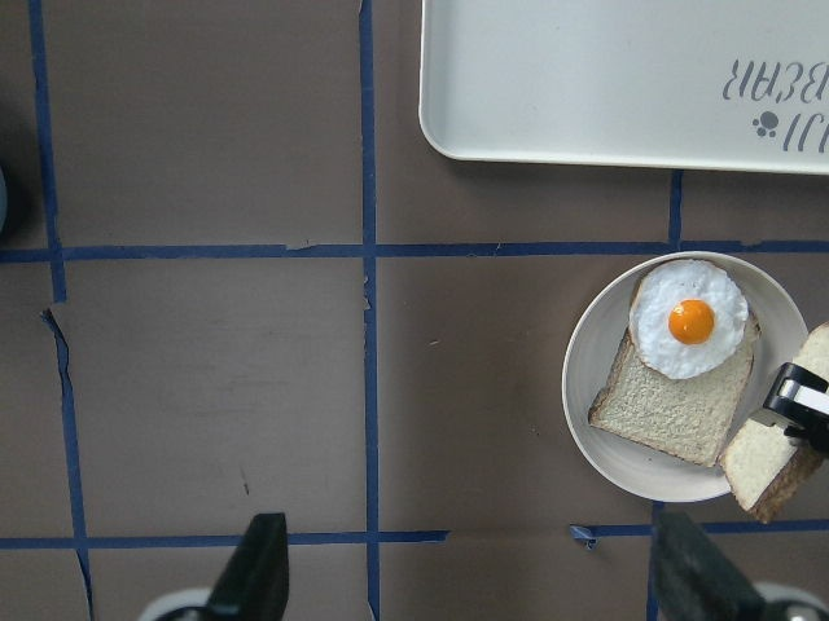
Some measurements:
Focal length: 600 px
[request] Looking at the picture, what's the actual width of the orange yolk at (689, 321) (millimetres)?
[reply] 33
